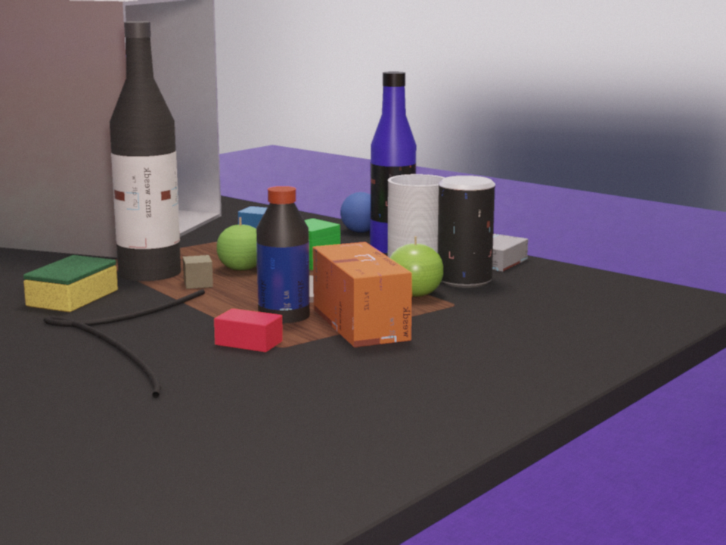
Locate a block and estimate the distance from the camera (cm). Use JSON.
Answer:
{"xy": [197, 272], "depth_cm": 134.5}

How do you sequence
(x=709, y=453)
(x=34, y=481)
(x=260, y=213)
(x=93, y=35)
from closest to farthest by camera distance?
(x=34, y=481) < (x=93, y=35) < (x=260, y=213) < (x=709, y=453)

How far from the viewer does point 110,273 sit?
132.2 centimetres

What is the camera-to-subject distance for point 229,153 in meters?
7.396

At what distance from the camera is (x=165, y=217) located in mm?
1369

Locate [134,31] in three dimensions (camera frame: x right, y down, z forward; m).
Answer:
(-0.262, -0.276, 1.322)

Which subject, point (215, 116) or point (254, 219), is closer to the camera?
point (254, 219)

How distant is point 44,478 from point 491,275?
0.659 metres

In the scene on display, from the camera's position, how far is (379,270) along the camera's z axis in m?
1.155

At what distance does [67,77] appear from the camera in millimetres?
1439

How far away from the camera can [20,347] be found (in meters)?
1.148

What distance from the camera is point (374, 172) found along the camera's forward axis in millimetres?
1492

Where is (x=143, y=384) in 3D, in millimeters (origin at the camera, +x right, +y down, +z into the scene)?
(-200, 102, 1050)

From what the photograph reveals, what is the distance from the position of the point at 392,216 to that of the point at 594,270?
0.856ft

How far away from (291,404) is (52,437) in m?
0.203

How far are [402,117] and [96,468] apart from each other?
28.97 inches

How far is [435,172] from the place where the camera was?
674.8cm

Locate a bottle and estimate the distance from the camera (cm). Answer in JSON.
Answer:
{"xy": [144, 169], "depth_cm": 134.2}
